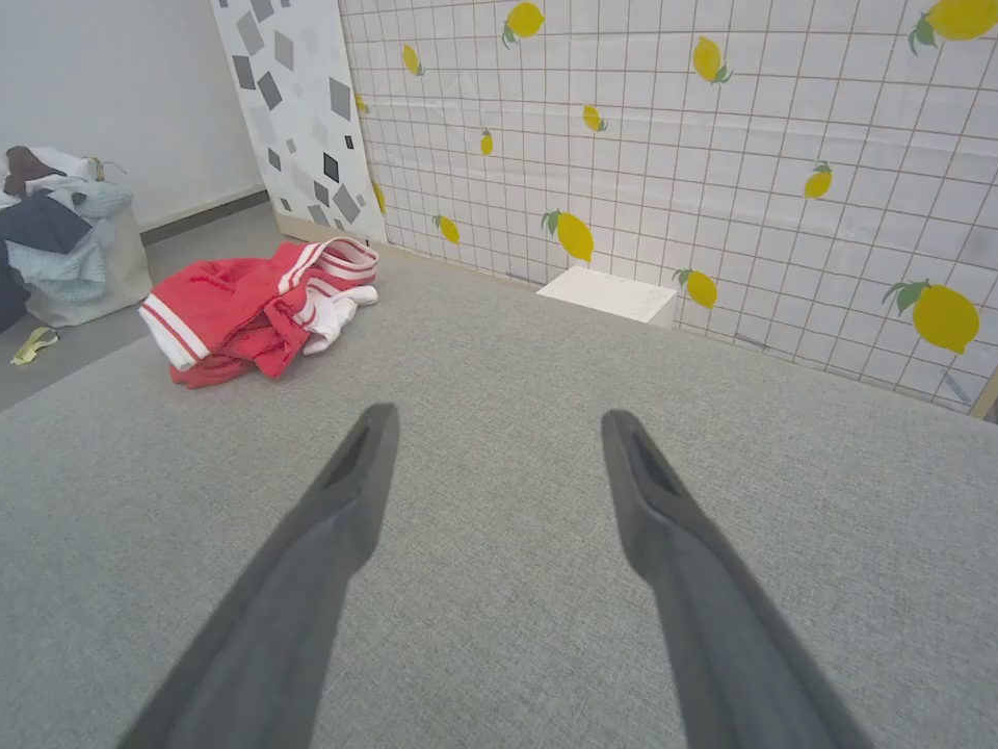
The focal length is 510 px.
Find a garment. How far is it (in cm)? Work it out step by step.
Pixel: (233, 313)
Edge pixels: (154, 338), (371, 290)
Apparent size = √((371 − 154)² + (338 − 290)²) = 222 px
Actual size ≈ 18.3 cm
Depth = focal length × actual size ÷ apparent size = 510 × 18.3 ÷ 222 = 42.0 cm
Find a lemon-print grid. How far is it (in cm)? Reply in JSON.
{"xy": [925, 126], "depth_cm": 60.3}
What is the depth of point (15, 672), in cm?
24.5
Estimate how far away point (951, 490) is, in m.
0.272
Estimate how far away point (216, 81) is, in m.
1.764
